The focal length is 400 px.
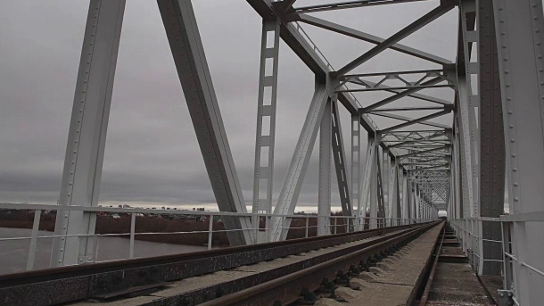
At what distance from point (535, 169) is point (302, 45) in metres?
12.7

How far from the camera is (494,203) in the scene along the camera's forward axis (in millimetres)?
6498

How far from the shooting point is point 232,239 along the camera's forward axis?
997 cm

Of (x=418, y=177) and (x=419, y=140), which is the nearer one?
(x=419, y=140)

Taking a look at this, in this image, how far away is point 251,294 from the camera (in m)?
3.31

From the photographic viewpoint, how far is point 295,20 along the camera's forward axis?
13206mm

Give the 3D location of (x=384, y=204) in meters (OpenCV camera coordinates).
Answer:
(9.42, 4.32, 33.65)

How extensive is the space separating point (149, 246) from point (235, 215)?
27.4 ft

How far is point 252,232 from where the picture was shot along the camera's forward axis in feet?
33.7

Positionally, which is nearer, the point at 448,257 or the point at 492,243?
the point at 492,243

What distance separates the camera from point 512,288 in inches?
158

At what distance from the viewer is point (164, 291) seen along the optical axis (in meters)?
3.86

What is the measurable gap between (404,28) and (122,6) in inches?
430

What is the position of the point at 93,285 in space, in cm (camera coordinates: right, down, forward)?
(-157, 116, 353)

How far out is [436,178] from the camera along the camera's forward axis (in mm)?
65844

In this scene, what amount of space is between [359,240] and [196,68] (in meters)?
8.34

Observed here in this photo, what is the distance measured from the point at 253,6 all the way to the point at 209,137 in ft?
18.3

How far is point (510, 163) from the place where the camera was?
3363mm

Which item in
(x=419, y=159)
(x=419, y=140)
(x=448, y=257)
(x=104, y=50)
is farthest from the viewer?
(x=419, y=159)

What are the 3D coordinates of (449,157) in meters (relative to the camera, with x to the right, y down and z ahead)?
(17.84, 0.45, 40.65)

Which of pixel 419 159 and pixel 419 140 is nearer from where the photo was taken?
pixel 419 140

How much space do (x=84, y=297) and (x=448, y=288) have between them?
5.10m

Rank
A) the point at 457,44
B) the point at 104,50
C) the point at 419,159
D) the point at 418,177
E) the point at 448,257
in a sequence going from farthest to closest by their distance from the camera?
the point at 418,177, the point at 419,159, the point at 457,44, the point at 448,257, the point at 104,50
